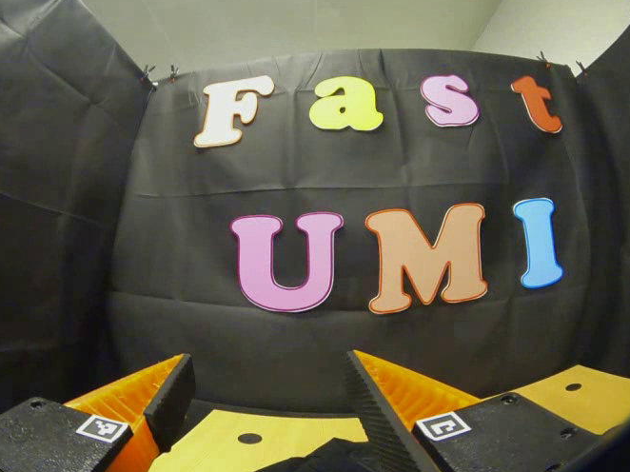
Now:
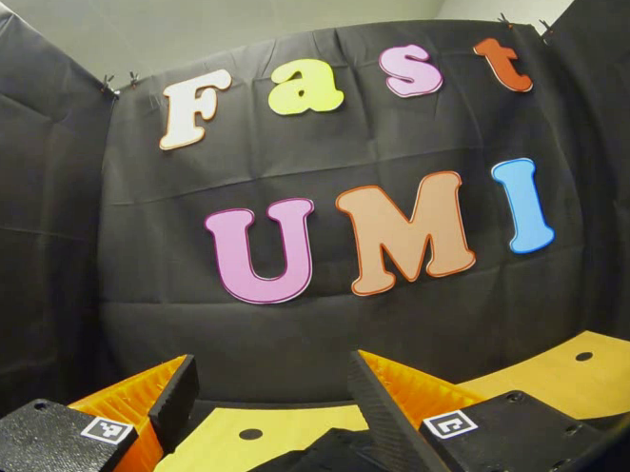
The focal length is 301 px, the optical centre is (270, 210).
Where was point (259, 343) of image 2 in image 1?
[268, 349]
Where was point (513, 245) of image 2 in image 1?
[524, 280]
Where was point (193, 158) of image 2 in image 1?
[227, 159]
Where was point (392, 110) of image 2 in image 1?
[428, 138]
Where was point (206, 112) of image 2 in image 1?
[245, 116]
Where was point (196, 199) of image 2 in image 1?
[224, 200]
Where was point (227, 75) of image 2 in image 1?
[270, 82]
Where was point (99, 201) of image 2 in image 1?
[123, 189]
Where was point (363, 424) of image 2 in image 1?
[363, 436]
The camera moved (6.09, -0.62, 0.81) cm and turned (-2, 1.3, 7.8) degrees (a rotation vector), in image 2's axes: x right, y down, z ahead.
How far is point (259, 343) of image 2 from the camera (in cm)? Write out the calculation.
Match in image 1: (268, 349)
Lens distortion: too large to triangulate
Depth by eye ≈ 71.0 cm
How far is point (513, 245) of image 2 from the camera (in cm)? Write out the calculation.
Match in image 1: (524, 280)
Lens distortion: too large to triangulate
Depth by eye ≈ 61.3 cm
